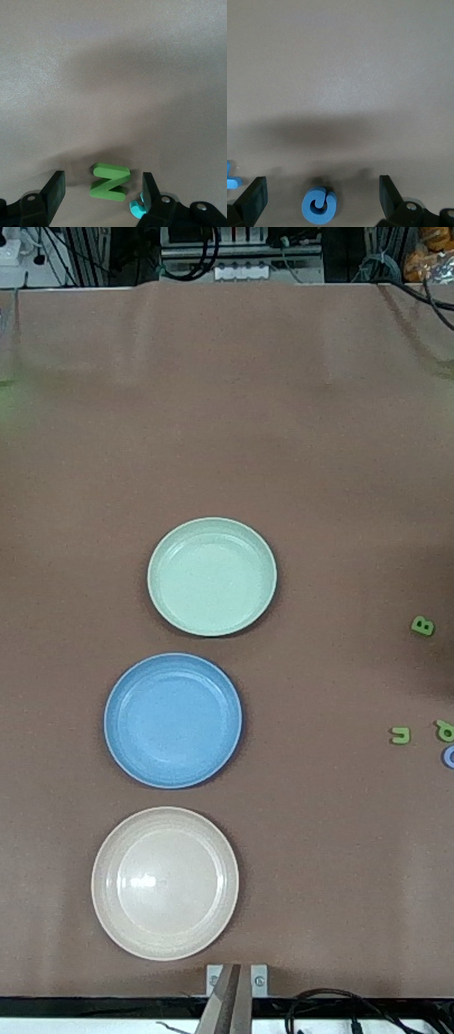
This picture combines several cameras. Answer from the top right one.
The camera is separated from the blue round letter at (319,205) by 16 cm.
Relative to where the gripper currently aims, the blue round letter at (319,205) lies 0 cm left and 2 cm down.
